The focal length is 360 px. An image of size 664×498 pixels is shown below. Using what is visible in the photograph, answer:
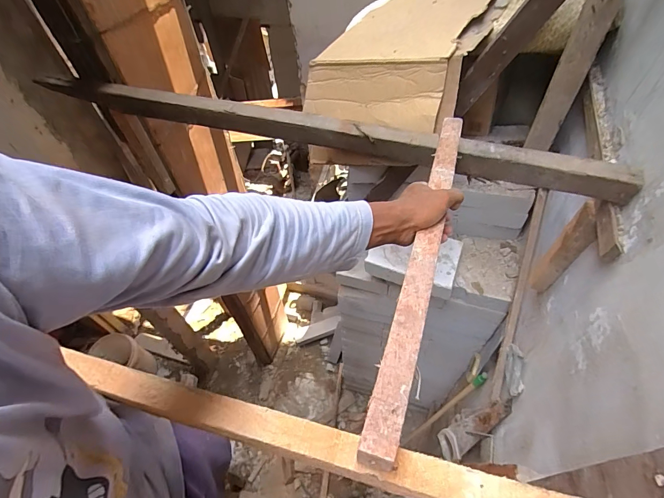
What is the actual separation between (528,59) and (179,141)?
1307 mm

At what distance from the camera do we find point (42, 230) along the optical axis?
191 mm

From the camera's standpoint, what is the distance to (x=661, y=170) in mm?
581

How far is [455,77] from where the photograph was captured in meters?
0.826

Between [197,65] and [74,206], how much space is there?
1.099 meters

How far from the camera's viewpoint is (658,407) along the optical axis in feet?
1.529

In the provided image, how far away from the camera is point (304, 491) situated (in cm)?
212.5

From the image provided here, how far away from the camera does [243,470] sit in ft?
7.089

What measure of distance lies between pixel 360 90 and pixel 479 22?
32.3 cm

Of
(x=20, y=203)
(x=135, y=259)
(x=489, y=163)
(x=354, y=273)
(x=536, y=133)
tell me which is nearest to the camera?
(x=20, y=203)

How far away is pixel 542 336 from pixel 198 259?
0.887m

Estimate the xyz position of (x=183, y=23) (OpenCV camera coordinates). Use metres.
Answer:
(-0.426, -0.649, 1.032)

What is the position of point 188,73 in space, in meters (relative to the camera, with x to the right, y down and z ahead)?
(-0.447, -0.546, 1.117)

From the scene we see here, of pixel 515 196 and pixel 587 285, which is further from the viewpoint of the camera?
pixel 515 196

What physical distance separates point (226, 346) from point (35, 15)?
213.8 cm

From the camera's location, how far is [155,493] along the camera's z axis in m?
0.417

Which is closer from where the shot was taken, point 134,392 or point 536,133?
point 134,392

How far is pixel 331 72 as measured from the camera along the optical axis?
3.416 feet

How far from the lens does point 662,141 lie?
60.5 centimetres

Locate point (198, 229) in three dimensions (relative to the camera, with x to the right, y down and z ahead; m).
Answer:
(-0.109, -0.016, 0.293)

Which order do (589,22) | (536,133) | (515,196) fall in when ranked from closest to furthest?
(589,22), (536,133), (515,196)

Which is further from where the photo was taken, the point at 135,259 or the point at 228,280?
the point at 228,280

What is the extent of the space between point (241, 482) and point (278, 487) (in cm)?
21.8
